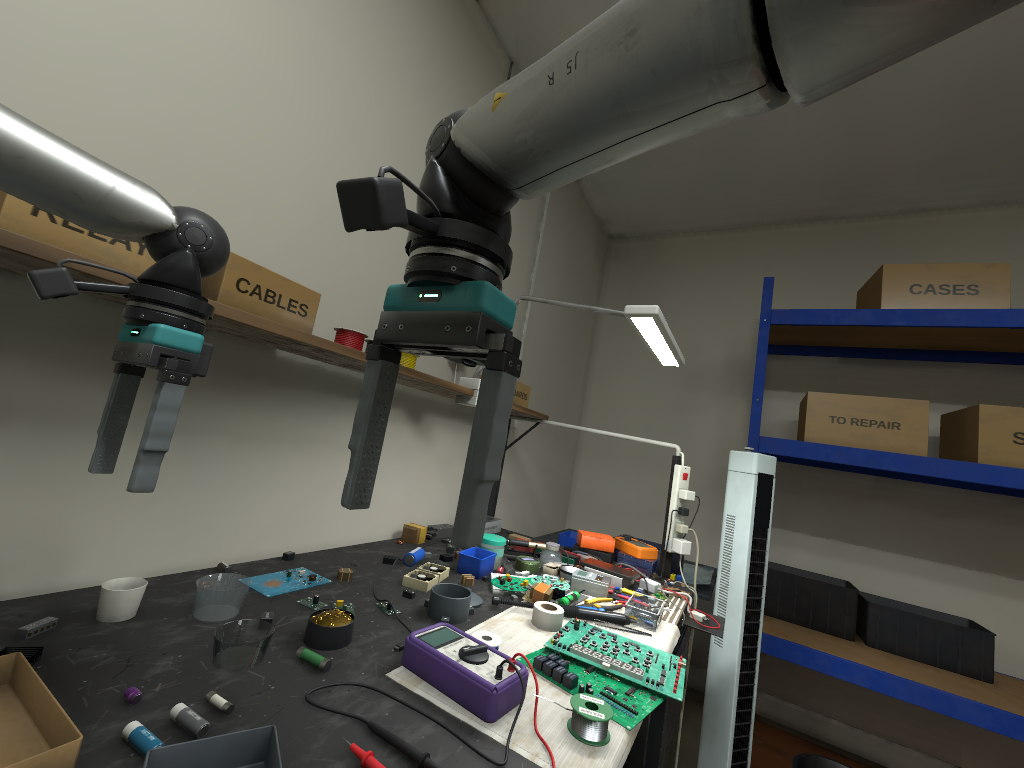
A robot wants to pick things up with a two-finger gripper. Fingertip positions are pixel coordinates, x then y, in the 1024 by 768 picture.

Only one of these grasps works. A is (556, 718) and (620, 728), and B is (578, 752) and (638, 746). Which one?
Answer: A

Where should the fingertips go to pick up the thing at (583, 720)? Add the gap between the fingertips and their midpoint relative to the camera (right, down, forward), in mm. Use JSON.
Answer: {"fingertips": [[559, 715], [618, 736]], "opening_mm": 76, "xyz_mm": [99, 442, 548]}

